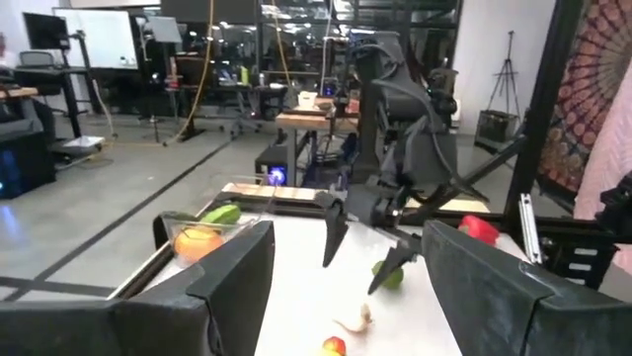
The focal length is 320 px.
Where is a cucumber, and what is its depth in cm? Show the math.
Position in the image: (224, 216)
Edge pixels: (205, 214), (240, 214)
Span in pixels = 240 − 205 = 35 px
Actual span ≈ 7.7 cm
Distance = focal length × actual span ÷ span in pixels = 320 × 7.7 ÷ 35 = 70.4 cm
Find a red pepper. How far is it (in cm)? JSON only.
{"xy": [475, 226], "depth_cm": 67.4}
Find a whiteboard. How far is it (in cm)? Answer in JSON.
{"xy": [104, 25], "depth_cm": 390.8}
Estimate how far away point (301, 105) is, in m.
2.302
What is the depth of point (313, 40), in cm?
438.4
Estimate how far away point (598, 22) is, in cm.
259.3
